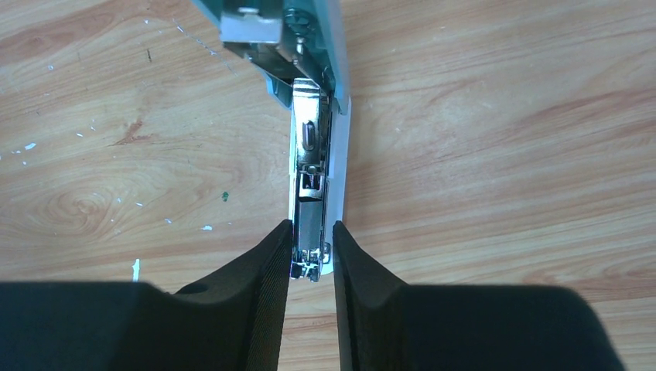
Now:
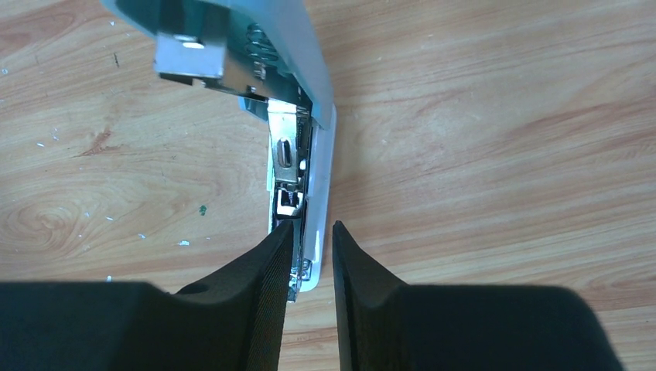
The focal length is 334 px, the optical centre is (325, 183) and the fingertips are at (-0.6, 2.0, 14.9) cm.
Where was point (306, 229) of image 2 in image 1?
[327, 212]
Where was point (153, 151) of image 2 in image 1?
[180, 140]
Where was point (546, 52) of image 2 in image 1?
[557, 42]
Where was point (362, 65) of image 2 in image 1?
[377, 57]
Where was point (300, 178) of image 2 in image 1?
[321, 160]
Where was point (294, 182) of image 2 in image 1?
[316, 165]
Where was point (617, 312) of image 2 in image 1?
[634, 301]
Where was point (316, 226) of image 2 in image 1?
[335, 209]
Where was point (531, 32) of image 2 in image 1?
[542, 22]
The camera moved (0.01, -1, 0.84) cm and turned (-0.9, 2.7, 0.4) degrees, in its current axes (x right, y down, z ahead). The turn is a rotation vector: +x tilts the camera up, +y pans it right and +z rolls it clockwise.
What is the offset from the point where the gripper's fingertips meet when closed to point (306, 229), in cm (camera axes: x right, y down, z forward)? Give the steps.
In image 1: (327, 212)
Lens distortion: small
Without the rotation = (327, 212) rotated by (0.9, -2.7, -0.4) degrees = (311, 207)
Parallax in y = 207 - 229 = -22 px
Pixels from centre = 207 - 183 = 24 px
Depth = (focal length * move down - pixels from centre * move ahead) / parallax = (334 * (-1) - 24 * 0.84) / (-22) = (-334 - 20.16) / (-22) = -354.16 / (-22) = 16.1 cm
Right of the camera = (x - centre x) * depth / focal length = (306 - 325) * 16.1 / 334 = -0.9 cm
Down from the camera = (y - centre y) * depth / focal length = (229 - 183) * 16.1 / 334 = 2.2 cm
From the fingertips = (right, down, depth) - fingertips = (-0.9, 2.2, 16.1) - (-0.6, 2.0, 14.9) = (-0.3, 0.2, 1.2) cm
Between the fingers? maybe
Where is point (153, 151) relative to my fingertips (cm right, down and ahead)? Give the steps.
In image 1: (180, 140)
Lens distortion: small
Without the rotation = (180, 140) rotated by (0.9, -2.7, -0.4) degrees = (160, 135)
Parallax in y = 135 - 151 = -16 px
Pixels from centre = 135 - 183 = -48 px
Depth = (focal length * move down - pixels from centre * move ahead) / parallax = (334 * (-1) - (-48) * 0.84) / (-16) = (-334 - (-40.32)) / (-16) = -293.68 / (-16) = 18.4 cm
Right of the camera = (x - centre x) * depth / focal length = (153 - 325) * 18.4 / 334 = -9.5 cm
Down from the camera = (y - centre y) * depth / focal length = (151 - 183) * 18.4 / 334 = -1.8 cm
From the fingertips = (right, down, depth) - fingertips = (-9.5, -1.8, 18.4) - (-0.6, 2.0, 14.9) = (-8.9, -3.8, 3.5) cm
Between the fingers? no
